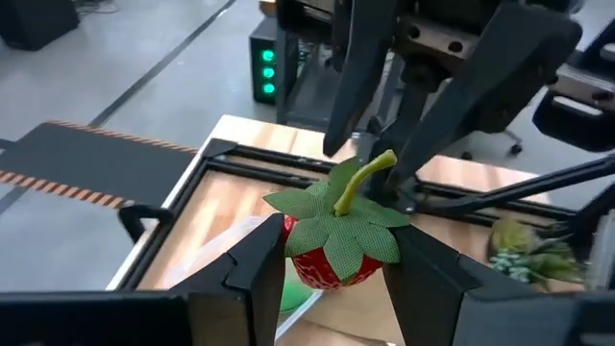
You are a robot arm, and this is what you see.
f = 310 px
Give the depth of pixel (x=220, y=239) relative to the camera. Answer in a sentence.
It's roughly 484 mm from the lens.

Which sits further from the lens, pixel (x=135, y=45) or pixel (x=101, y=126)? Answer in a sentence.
It would be pixel (x=135, y=45).

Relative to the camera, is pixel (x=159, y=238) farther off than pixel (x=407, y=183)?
no

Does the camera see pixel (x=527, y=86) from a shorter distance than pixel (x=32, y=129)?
yes

